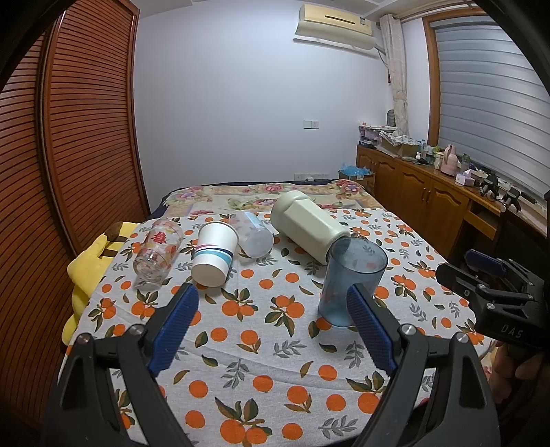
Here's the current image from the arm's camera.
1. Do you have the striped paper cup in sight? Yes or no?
Yes
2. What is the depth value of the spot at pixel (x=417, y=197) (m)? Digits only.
1.385
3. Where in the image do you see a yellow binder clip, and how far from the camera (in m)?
Not in the image
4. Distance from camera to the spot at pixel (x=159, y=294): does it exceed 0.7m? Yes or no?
No
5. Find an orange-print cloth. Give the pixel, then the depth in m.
(x=261, y=344), 0.217m
